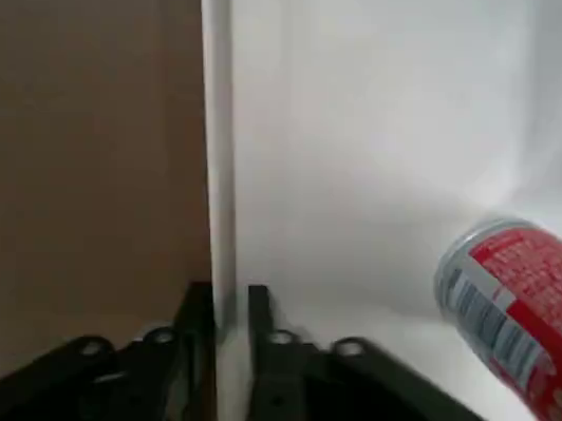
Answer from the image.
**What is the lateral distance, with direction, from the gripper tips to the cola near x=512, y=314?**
That's 8.2 centimetres right.

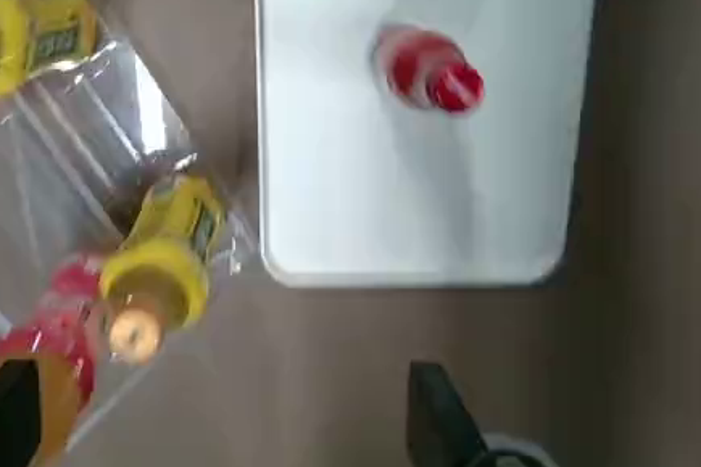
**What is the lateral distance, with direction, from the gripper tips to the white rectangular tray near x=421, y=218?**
That's 14.5 centimetres right.

